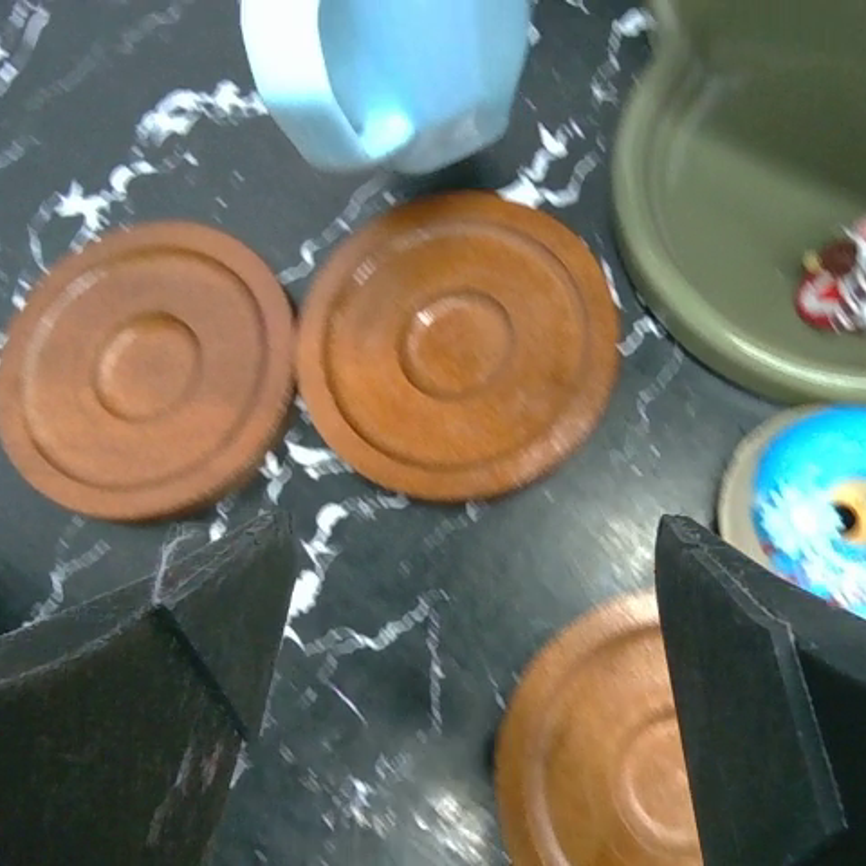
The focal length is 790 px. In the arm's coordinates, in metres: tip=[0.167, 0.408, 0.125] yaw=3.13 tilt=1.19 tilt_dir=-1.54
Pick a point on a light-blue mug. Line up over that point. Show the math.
Light-blue mug: pixel (383, 73)
Where the gripper would land: (521, 597)
Error right in the image ≈ -0.019 m
Error up in the image ≈ 0.105 m
Image right, in the arm's axes = (cos(yaw), sin(yaw)) = (cos(3.13), sin(3.13)) = (-1.000, 0.012)
Image up, in the arm's axes = (-sin(yaw), cos(yaw)) = (-0.012, -1.000)
Move = error right × image right + error up × image up = -0.019 × (-1.000, 0.012) + 0.105 × (-0.012, -1.000) = (0.018, -0.105) m
Goal = tip + move = (0.167, 0.408) + (0.018, -0.105) = (0.185, 0.303) m
Length of the move = √(0.018² + (-0.105)²) = 0.107 m
Lined up already (within 0.02 m)? 0.107 ≥ 0.02, so no
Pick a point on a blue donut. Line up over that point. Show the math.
Blue donut: pixel (856, 450)
Where the gripper would land: (521, 597)
Error right in the image ≈ 0.100 m
Error up in the image ≈ 0.036 m
Image right, in the arm's axes = (cos(yaw), sin(yaw)) = (cos(3.13), sin(3.13)) = (-1.000, 0.012)
Image up, in the arm's axes = (-sin(yaw), cos(yaw)) = (-0.012, -1.000)
Move = error right × image right + error up × image up = 0.100 × (-1.000, 0.012) + 0.036 × (-0.012, -1.000) = (-0.100, -0.035) m
Goal = tip + move = (0.167, 0.408) + (-0.100, -0.035) = (0.067, 0.373) m
Length of the move = √((-0.100)² + (-0.035)²) = 0.106 m
Lined up already (within 0.02 m)? 0.106 ≥ 0.02, so no
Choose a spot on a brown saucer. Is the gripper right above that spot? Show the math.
Brown saucer: pixel (145, 361)
Where the gripper would land: (521, 597)
Error right in the image ≈ -0.131 m
Error up in the image ≈ 0.083 m
Image right, in the arm's axes = (cos(yaw), sin(yaw)) = (cos(3.13), sin(3.13)) = (-1.000, 0.012)
Image up, in the arm's axes = (-sin(yaw), cos(yaw)) = (-0.012, -1.000)
Move = error right × image right + error up × image up = -0.131 × (-1.000, 0.012) + 0.083 × (-0.012, -1.000) = (0.130, -0.085) m
Goal = tip + move = (0.167, 0.408) + (0.130, -0.085) = (0.297, 0.323) m
Length of the move = √(0.130² + (-0.085)²) = 0.155 m
Lined up (within 0.02 m)? 0.155 ≥ 0.02, so no
